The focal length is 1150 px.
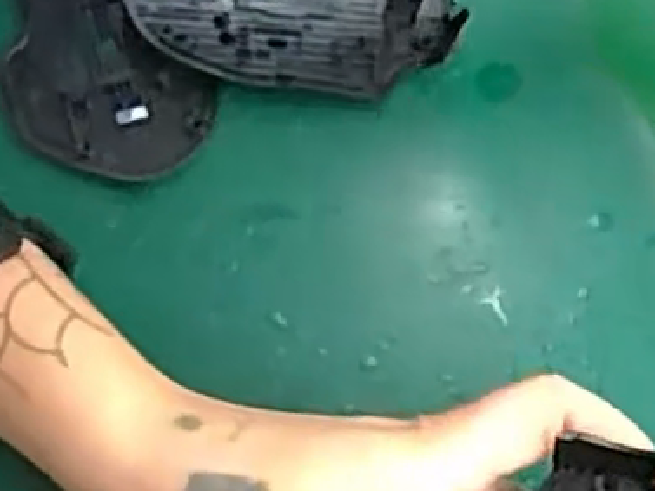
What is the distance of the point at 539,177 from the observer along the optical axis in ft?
1.313

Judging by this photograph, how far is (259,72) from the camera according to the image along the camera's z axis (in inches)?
15.63

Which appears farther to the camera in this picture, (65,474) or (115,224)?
(115,224)

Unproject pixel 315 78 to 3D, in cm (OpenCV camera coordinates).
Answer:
(-0.4, -5.8, 40.0)

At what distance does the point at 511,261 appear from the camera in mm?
391

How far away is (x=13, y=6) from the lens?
413 mm

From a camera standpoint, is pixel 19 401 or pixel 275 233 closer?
pixel 19 401

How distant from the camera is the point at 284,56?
0.401m

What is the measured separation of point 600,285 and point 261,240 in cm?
11.4

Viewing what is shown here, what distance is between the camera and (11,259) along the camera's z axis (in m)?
0.321

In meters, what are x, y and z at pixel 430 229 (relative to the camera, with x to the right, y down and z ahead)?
(0.034, -0.005, 0.390)

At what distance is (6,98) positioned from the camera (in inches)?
15.73

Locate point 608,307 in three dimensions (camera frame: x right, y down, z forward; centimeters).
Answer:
(9.3, 2.1, 39.0)

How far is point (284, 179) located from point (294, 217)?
0.045 feet

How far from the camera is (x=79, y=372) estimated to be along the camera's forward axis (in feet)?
1.001

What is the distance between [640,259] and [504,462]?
0.120 metres

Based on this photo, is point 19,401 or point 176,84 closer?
point 19,401

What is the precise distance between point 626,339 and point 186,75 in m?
0.172

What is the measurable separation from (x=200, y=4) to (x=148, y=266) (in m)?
0.096

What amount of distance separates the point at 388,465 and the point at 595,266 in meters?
0.133

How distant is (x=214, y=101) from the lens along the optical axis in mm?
394
